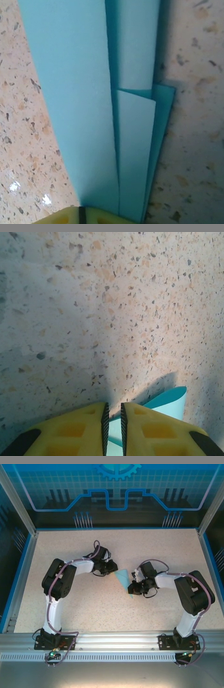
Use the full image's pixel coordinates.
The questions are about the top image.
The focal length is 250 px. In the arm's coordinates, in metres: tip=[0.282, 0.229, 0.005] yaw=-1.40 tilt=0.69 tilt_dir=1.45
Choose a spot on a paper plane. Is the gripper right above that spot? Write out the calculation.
Paper plane: at (73, 99)
Where the gripper would land: (88, 218)
Offset right in the image ≈ -0.003 m
Offset up in the image ≈ 0.045 m
Image right, in the arm's axes = (cos(yaw), sin(yaw)) = (cos(-1.40), sin(-1.40)) = (0.170, -0.985)
Image up, in the arm's axes = (-sin(yaw), cos(yaw)) = (0.985, 0.170)
Move = offset right · image right + offset up · image up = -0.003 · (0.170, -0.985) + 0.045 · (0.985, 0.170) = (0.044, 0.011) m
Target = tip + move = (0.282, 0.229) + (0.044, 0.011) = (0.326, 0.240) m
Distance to move = √(0.044² + 0.011²) = 0.045 m
Lined up (within 0.02 m)? 0.045 ≥ 0.02, so no
